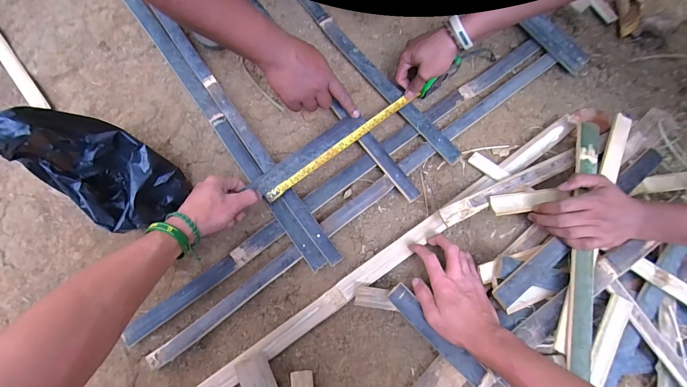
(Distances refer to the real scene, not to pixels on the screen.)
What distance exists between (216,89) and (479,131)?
47.1 cm

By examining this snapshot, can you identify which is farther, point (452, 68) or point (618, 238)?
point (452, 68)

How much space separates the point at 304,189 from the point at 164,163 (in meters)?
0.21

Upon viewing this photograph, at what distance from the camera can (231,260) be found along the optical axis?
19.84 inches

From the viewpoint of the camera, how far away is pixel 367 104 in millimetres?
600

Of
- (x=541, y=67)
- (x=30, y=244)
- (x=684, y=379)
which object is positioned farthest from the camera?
(x=541, y=67)

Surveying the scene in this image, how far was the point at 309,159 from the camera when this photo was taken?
530 mm

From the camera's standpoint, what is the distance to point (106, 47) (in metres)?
0.62

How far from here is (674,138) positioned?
572 mm

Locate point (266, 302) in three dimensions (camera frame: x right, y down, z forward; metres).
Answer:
(-0.120, 0.170, 0.509)

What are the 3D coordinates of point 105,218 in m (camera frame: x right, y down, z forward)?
(-0.327, 0.034, 0.448)

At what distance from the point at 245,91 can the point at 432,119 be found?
0.35 meters

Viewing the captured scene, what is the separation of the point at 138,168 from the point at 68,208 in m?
0.20

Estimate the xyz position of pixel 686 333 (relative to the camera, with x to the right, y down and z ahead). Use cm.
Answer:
(52.6, 21.4, 49.9)

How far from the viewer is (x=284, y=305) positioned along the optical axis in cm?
50.9

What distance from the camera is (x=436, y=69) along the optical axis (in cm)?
51.1

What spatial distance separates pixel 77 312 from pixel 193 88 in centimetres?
42.0

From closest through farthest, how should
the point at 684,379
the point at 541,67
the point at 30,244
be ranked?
the point at 684,379
the point at 30,244
the point at 541,67

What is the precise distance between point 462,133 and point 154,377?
619 mm

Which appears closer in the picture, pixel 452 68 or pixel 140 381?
pixel 140 381

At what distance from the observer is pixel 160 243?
0.35 metres

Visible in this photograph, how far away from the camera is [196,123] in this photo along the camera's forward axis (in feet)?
1.91
